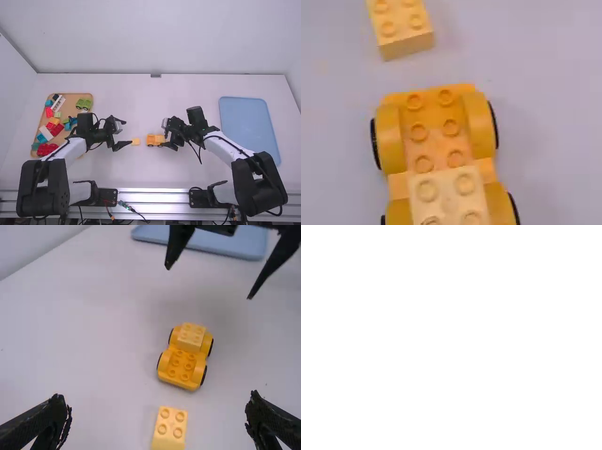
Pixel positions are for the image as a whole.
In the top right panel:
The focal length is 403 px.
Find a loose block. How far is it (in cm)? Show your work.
Location: (399, 20)
Opposite edges: (373, 28), (427, 12)
Apparent size = √((427 − 373)² + (28 − 12)²) = 56 px
Actual size ≈ 3.2 cm
Distance from the camera = focal length × actual size ÷ apparent size = 403 × 3.2 ÷ 56 = 23.0 cm
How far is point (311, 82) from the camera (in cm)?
22.8
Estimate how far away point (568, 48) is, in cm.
24.4
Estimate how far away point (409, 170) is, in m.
0.188
